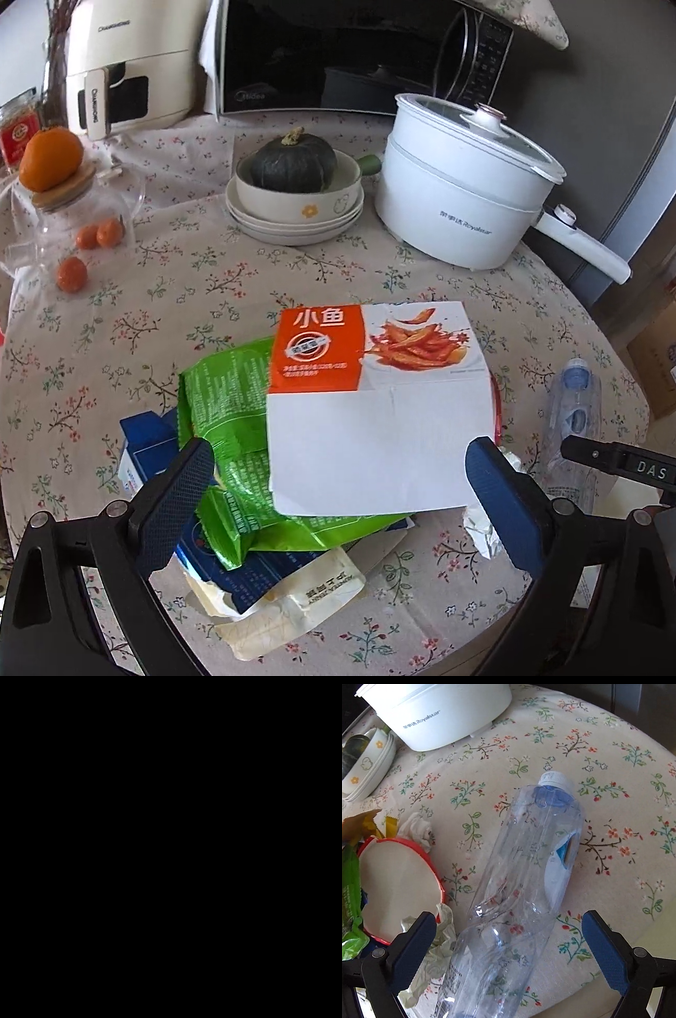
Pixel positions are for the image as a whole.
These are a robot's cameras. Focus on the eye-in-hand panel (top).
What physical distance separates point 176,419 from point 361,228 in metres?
0.32

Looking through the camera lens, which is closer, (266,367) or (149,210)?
(266,367)

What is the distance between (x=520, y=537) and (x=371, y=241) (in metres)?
0.37

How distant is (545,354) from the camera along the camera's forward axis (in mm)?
326

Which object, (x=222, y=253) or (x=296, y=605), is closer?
(x=296, y=605)

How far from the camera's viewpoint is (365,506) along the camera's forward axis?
140 mm

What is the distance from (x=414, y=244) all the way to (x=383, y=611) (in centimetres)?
37.9

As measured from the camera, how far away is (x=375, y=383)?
0.16 m

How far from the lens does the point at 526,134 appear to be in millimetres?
504

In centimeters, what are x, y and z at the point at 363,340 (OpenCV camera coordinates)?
(1.5, 0.2, 18.5)

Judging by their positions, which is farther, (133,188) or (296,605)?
(133,188)

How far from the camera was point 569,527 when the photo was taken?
0.171 feet

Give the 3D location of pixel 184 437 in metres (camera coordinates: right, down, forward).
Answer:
(-0.093, 0.060, 0.171)

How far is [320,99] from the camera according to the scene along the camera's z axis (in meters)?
0.36

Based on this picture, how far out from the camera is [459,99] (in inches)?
15.49

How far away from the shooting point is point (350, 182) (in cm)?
34.3

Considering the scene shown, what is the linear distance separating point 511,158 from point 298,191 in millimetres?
225
